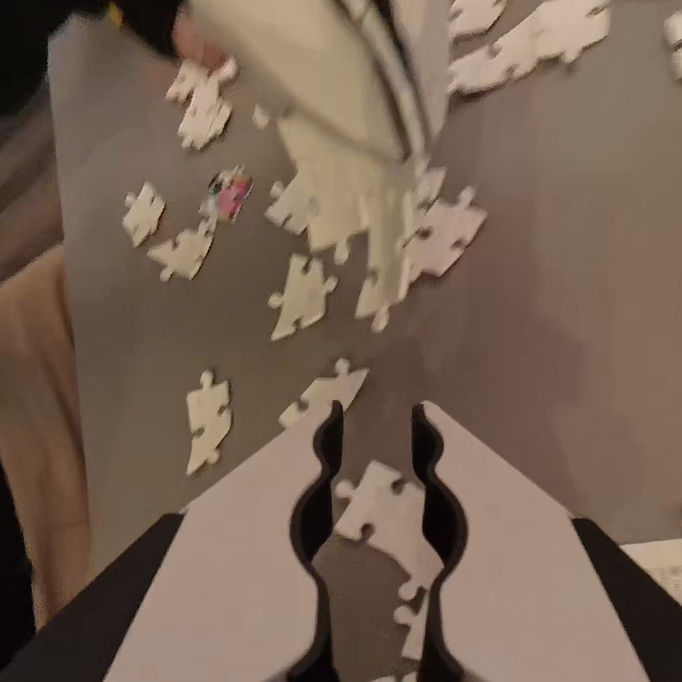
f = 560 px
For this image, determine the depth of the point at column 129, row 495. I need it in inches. approximately 10.3 in
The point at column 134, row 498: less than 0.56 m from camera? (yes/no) yes
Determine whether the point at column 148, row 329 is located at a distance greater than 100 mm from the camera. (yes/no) yes
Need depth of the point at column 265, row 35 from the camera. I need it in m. approximately 0.141 m
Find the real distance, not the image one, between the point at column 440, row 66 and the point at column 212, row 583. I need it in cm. approximately 13.0 cm
